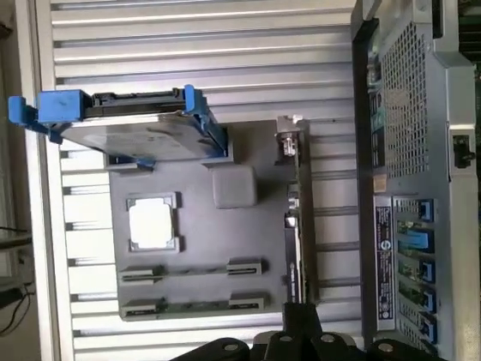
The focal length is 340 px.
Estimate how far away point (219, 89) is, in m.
0.370
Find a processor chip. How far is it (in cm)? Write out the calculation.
Pixel: (153, 225)
Opposite edges: (151, 197), (154, 250)
Size in the image = √((154 − 151)² + (250 − 197)²) = 53 px
Physical size ≈ 5.4 cm
Depth = focal length × physical size ÷ size in the image = 340 × 5.4 ÷ 53 = 34.6 cm
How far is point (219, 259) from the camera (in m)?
0.362
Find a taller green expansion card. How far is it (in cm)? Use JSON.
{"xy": [296, 223], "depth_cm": 29.0}
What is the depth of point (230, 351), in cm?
9.8
